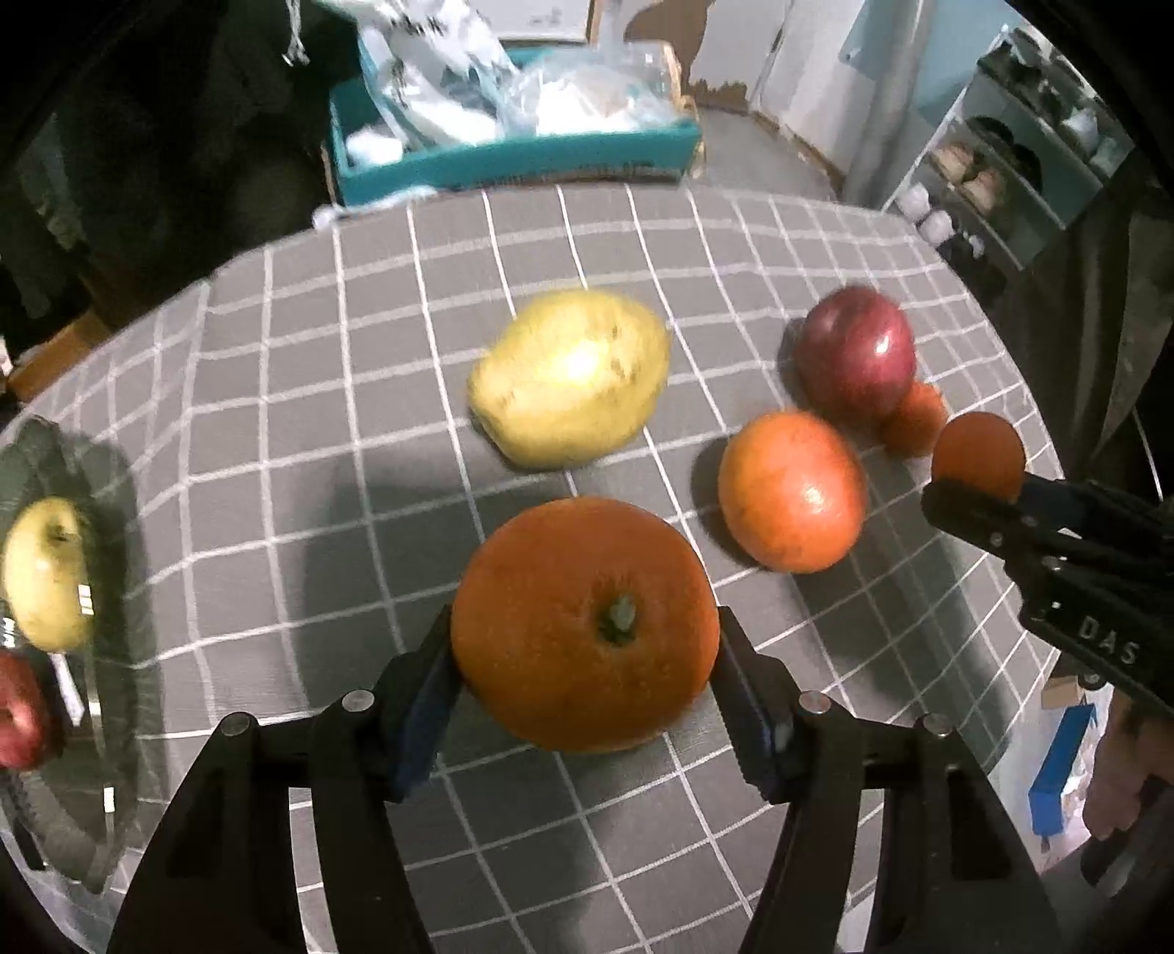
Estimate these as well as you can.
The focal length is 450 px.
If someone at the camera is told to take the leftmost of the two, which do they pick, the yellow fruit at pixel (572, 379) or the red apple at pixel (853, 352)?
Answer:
the yellow fruit
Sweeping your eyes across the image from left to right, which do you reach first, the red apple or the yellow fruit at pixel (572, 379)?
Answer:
the yellow fruit
